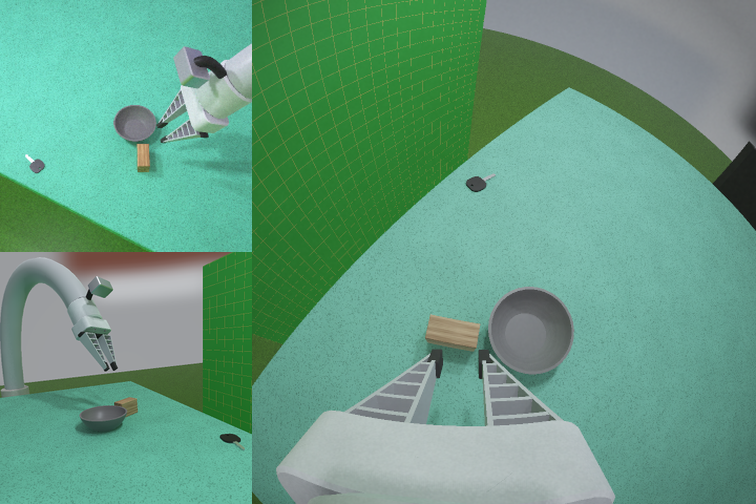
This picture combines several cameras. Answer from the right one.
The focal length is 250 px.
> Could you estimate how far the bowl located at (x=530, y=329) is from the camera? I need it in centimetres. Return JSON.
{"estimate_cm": 26.9}
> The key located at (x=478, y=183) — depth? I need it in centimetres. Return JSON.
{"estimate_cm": 36.2}
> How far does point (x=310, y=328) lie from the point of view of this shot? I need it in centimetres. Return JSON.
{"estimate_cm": 21.5}
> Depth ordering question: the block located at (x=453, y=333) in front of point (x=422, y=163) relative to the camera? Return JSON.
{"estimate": true}
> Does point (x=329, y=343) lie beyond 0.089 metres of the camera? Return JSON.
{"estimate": true}
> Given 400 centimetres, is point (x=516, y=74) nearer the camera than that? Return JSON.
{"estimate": true}
